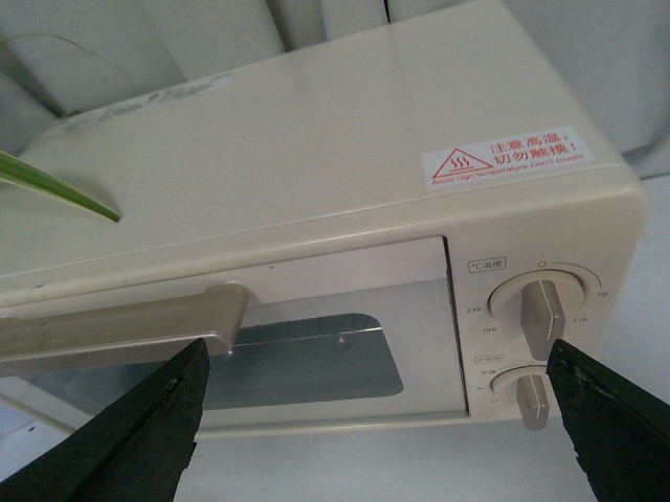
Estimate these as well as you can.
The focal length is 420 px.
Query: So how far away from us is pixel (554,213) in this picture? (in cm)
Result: 13.5 centimetres
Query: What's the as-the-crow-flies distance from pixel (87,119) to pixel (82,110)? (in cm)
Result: 2.8 centimetres
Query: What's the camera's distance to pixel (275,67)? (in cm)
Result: 28.7 centimetres
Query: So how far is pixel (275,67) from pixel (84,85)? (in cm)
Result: 16.7 centimetres
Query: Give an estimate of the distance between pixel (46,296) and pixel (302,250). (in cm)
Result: 12.1 centimetres
